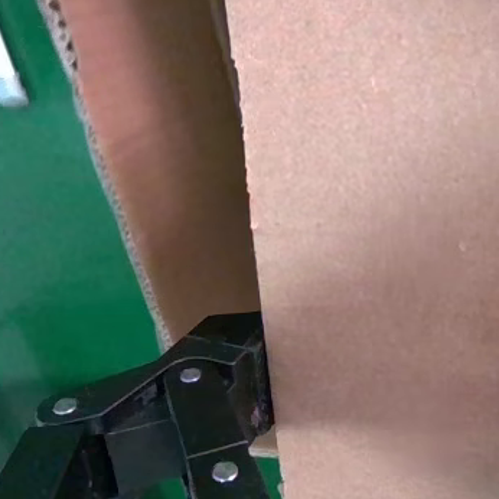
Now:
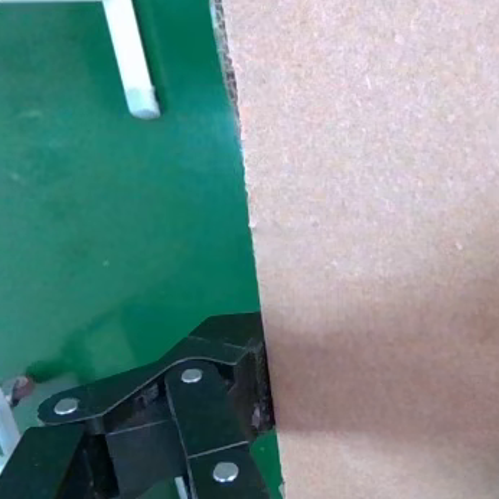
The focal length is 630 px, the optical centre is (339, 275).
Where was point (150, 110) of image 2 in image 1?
[17, 98]
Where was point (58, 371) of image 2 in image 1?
out of view
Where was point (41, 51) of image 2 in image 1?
out of view
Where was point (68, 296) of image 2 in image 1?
out of view
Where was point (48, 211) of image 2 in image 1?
out of view
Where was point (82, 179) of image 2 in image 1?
out of view
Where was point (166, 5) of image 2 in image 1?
out of view
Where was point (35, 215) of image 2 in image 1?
out of view
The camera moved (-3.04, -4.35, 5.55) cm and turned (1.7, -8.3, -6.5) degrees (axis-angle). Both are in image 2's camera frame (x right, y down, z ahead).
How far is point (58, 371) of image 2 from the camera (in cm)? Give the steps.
Match in image 1: out of view, so can't triangulate
Depth ≈ 188.6 cm
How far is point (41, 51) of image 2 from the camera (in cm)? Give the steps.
Match in image 1: out of view, so can't triangulate
Depth ≈ 139.9 cm
